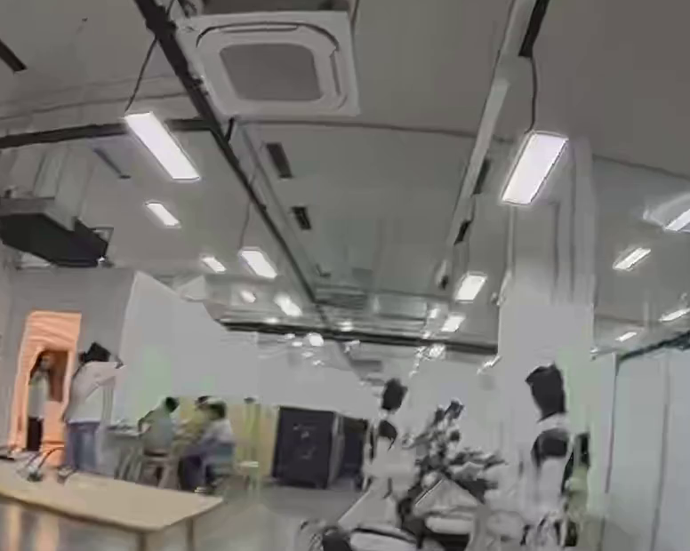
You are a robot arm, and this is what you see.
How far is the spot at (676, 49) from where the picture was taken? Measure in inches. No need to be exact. The camera is 167 inches from the spot at (676, 49).
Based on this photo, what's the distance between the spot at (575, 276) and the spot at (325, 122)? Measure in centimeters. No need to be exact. The distance is about 383 centimeters.
